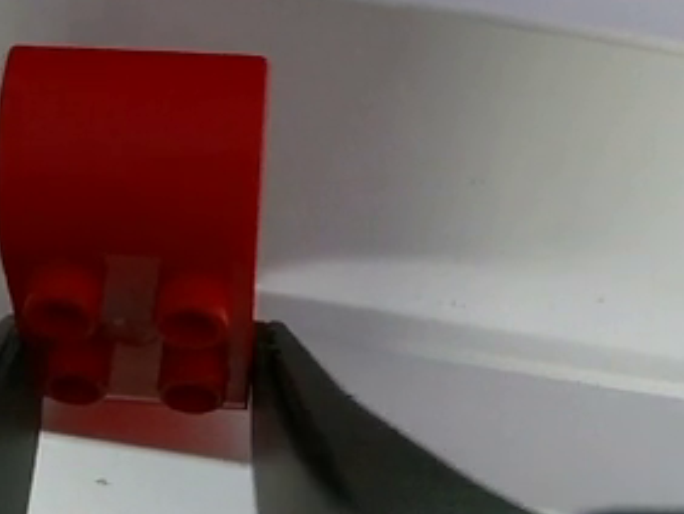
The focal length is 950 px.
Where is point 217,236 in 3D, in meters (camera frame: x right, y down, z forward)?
(-0.015, -0.003, 0.115)

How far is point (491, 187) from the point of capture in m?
0.159

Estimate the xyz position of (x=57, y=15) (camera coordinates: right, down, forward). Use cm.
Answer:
(-4.2, -3.6, 13.6)

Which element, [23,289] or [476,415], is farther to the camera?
[476,415]

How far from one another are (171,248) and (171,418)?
3.3 centimetres

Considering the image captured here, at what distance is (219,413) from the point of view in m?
0.138

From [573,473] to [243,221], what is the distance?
0.111 metres

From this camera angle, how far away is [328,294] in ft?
0.560

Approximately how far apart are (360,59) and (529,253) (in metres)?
0.047

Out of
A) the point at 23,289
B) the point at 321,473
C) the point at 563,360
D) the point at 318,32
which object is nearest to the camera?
the point at 321,473

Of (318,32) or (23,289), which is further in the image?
(318,32)

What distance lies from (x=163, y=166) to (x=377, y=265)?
0.213ft

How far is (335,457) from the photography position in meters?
0.092

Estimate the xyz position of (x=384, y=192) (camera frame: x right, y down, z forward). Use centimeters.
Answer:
(0.6, -1.1, 15.8)

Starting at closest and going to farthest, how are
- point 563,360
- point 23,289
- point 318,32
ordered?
1. point 23,289
2. point 318,32
3. point 563,360

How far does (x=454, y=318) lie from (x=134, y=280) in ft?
0.241

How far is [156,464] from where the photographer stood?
19.7cm

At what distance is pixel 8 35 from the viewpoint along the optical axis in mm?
138

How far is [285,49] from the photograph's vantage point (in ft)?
0.465

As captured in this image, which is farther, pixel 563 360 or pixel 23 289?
pixel 563 360

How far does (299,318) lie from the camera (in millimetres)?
174

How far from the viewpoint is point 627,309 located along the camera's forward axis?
0.175m
